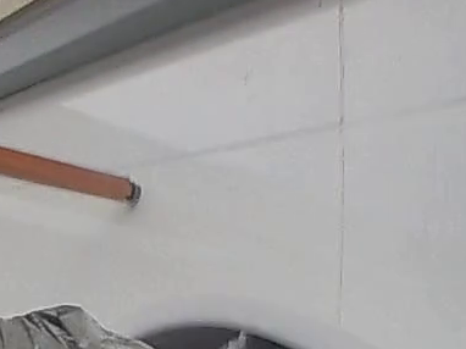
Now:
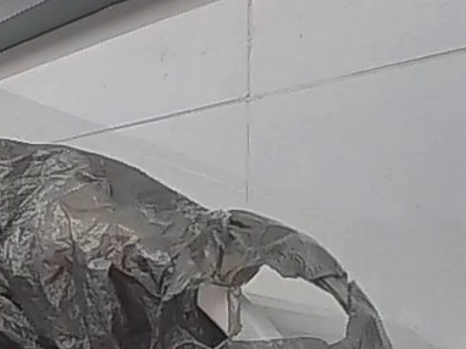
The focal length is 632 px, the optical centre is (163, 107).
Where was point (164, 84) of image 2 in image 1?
[233, 105]
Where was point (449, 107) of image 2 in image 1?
out of view
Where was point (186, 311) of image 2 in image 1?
moved
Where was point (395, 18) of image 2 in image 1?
out of view
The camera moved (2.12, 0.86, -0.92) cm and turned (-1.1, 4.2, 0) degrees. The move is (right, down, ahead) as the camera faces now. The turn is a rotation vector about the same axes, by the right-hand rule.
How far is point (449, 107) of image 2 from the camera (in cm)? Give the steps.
In image 1: out of view, so can't triangulate
Estimated depth: about 40.2 cm
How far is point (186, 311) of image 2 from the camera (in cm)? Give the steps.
In image 1: it moved, so can't triangulate
Estimated depth: about 16.6 cm
